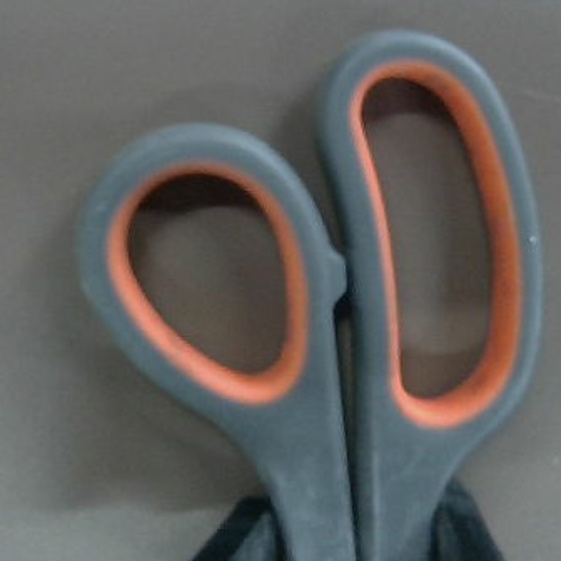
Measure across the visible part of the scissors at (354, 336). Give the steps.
Real size ≈ 6.9 cm
Edge pixels: (219, 427), (535, 216)
Size in the image = √((535 - 219)² + (427 - 216)²) = 380 px
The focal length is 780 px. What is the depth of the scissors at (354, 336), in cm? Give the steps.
Distance from the camera = focal length · real size / size in the image = 780 · 6.9 / 380 = 14.2 cm
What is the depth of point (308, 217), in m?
0.133
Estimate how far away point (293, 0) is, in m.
0.135
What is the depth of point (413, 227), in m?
0.144
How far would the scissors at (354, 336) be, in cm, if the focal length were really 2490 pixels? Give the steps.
Distance from the camera = focal length · real size / size in the image = 2490 · 6.9 / 380 = 45.2 cm
